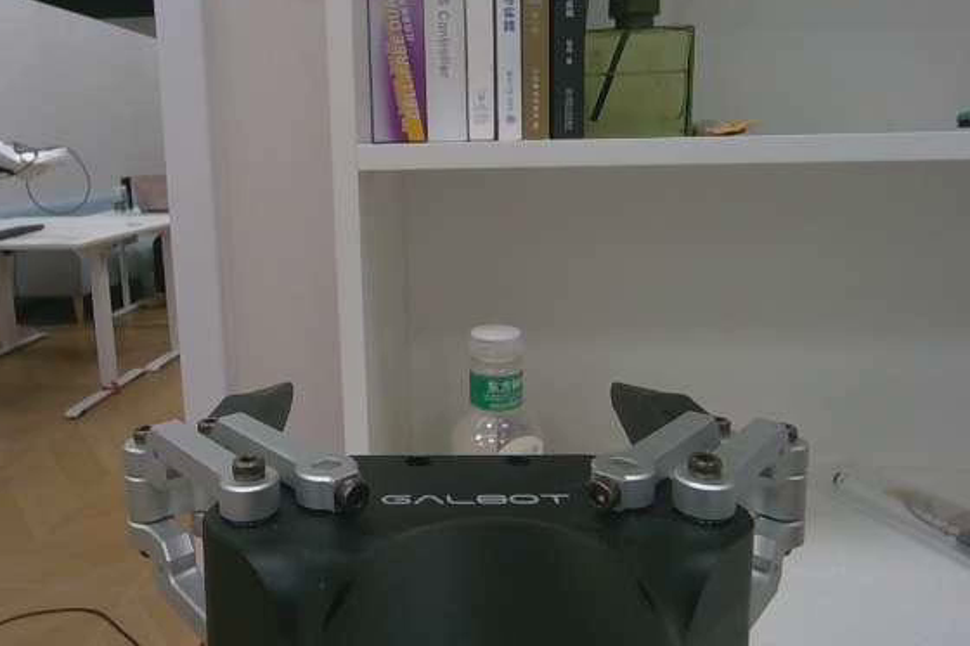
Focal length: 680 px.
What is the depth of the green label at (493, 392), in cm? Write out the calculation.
Actual size: about 3.8 cm
Edge pixels: (470, 392), (522, 392)
Size in pixels = 522 - 470 = 52 px
Distance from the camera = focal length * actual size / size in pixels = 680 * 3.8 / 52 = 49.7 cm
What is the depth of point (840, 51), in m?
0.65
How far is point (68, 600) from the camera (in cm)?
167.2
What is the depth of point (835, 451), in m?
0.70
